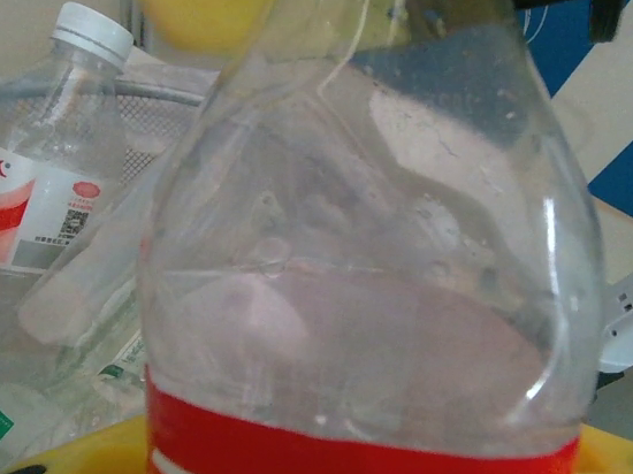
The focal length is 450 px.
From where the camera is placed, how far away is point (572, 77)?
22.85 inches

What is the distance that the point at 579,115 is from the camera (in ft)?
1.988

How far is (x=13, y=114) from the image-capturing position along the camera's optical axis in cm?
19.7

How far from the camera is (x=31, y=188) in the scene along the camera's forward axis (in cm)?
19.4

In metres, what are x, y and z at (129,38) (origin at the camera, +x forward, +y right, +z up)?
(0.224, -0.091, 0.097)

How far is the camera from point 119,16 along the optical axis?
30.20 inches

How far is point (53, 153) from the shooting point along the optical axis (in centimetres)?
20.1

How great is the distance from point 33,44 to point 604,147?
0.808 m

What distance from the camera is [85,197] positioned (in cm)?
21.4

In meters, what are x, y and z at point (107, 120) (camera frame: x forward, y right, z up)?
(0.230, -0.104, 0.058)

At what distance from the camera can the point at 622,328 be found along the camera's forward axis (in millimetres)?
392

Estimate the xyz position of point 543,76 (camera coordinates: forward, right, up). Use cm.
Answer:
(59.7, 30.5, 21.6)

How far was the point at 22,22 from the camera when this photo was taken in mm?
610

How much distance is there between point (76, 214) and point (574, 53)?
1.979 ft
